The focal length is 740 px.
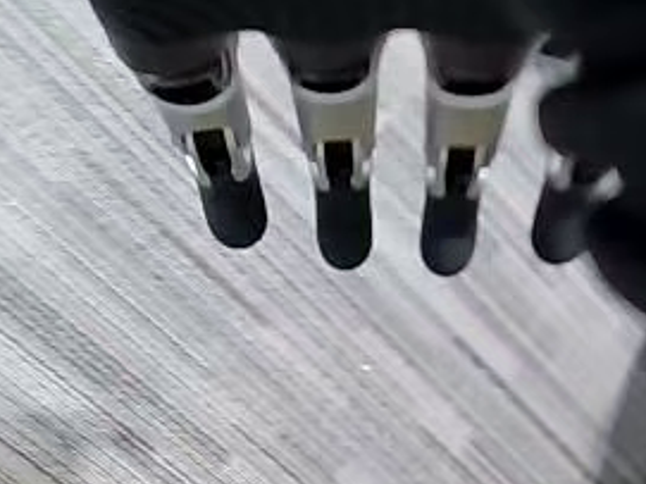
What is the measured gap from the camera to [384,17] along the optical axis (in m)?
0.081

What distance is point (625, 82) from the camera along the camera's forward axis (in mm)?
53

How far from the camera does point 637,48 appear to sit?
0.170 ft

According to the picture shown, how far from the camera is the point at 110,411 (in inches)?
23.25

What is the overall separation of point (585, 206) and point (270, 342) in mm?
537

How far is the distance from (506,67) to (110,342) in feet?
1.737

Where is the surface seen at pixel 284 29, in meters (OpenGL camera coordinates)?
(-0.003, 0.022, -0.086)

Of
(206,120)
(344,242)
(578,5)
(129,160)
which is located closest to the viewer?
(578,5)

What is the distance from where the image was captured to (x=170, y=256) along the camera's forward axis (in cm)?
63.9

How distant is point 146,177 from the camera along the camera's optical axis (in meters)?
0.650

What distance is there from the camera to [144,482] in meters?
0.584

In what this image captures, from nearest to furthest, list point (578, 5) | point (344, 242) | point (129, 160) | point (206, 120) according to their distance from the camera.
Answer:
point (578, 5)
point (206, 120)
point (344, 242)
point (129, 160)

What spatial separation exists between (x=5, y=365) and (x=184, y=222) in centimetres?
17.3

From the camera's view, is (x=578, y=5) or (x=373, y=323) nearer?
(x=578, y=5)

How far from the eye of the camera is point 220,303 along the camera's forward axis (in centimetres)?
64.4

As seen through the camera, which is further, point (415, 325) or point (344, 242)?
point (415, 325)

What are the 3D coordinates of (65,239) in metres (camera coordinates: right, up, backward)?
(-0.190, -0.003, -0.615)

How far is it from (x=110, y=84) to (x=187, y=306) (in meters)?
0.183

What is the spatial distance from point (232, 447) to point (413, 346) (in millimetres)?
196

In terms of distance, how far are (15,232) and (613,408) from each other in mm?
606

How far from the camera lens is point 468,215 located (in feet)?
0.551

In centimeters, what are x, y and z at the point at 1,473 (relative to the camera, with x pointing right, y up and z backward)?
(-22.5, -16.6, -55.4)
